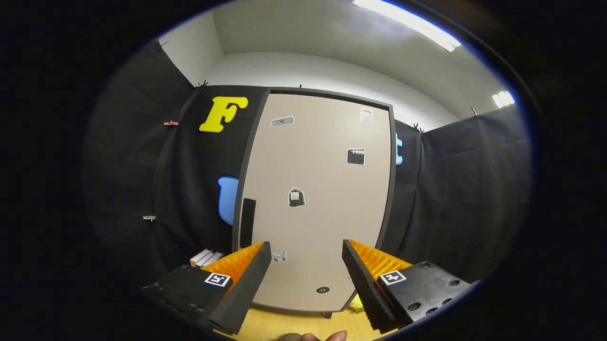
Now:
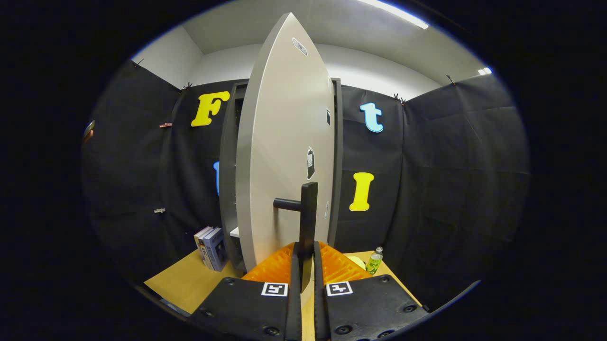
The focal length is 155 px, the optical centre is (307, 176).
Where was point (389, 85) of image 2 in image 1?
[408, 114]
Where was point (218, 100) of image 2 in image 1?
[234, 106]
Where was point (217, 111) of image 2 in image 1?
[231, 118]
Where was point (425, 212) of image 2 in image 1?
[431, 245]
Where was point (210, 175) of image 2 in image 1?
[211, 190]
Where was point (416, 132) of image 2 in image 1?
[431, 165]
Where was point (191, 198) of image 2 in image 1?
[189, 209]
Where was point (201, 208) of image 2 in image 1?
[197, 223]
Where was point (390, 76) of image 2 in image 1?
[410, 105]
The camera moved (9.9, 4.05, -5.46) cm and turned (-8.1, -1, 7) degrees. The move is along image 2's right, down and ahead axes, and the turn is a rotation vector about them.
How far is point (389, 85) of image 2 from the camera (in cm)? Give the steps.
In image 1: (408, 114)
Lens distortion: too large to triangulate
Estimated depth: about 92.4 cm
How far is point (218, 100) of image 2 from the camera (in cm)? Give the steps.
In image 1: (234, 106)
Lens distortion: too large to triangulate
Estimated depth: about 77.2 cm
